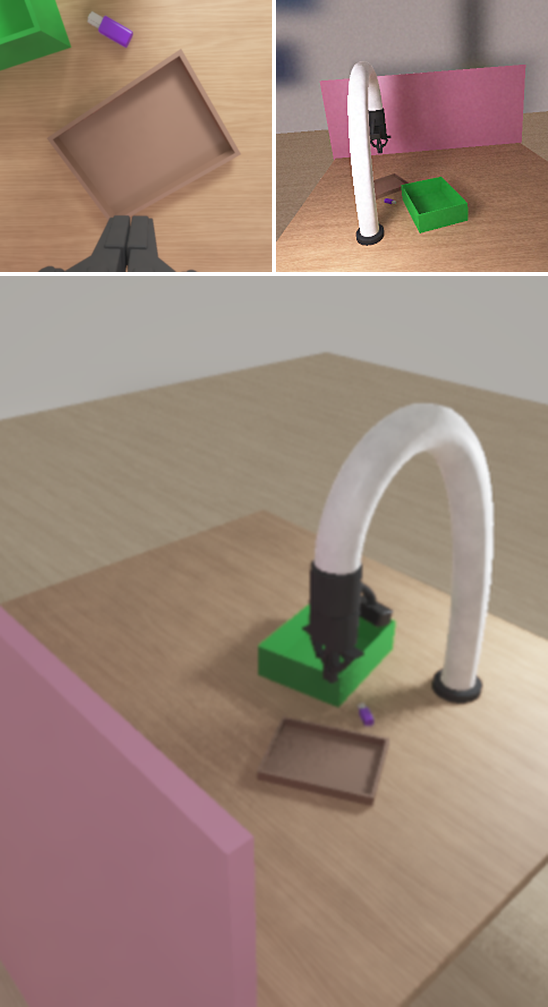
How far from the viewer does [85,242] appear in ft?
0.977

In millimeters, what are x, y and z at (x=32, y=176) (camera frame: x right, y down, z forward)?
(-137, 54, 282)

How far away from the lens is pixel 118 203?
0.278 metres

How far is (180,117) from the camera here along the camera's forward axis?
24.7cm

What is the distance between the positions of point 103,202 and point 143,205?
5.3 centimetres

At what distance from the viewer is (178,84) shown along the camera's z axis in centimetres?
23.9

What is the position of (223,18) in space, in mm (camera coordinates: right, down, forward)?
(97, -131, 224)

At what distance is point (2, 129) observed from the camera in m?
0.271

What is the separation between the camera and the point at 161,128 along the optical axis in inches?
9.91

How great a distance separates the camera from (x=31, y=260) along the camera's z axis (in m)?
0.311

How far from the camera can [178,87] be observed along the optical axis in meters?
0.240

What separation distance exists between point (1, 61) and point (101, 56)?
104 millimetres

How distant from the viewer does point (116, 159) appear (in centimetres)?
26.5

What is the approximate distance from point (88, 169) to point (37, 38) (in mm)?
156

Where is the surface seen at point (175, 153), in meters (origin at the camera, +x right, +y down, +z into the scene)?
(0.051, 0.022, 0.257)

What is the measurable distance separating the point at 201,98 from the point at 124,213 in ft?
0.572
